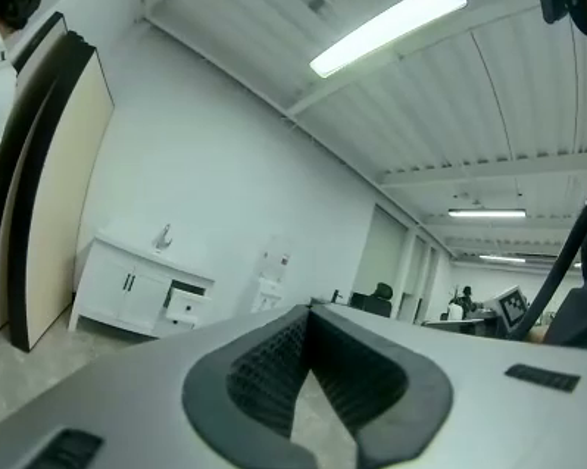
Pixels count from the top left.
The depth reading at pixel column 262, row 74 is 7.0 ft.
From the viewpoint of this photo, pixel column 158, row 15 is 4.7 ft away.
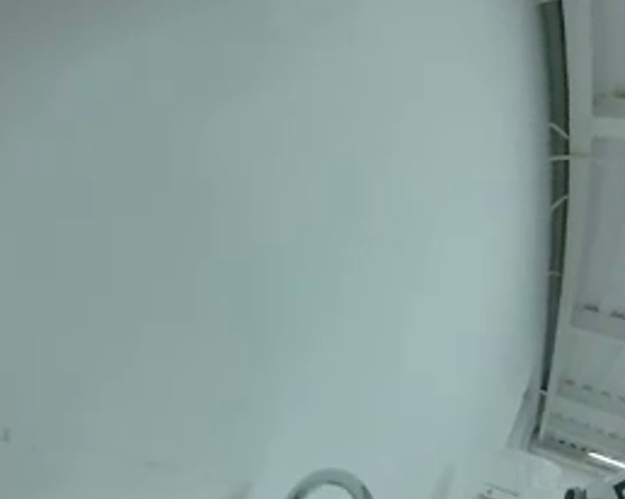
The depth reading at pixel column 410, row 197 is 2.3 ft.
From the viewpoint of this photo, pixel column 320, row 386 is 1.8 ft away.
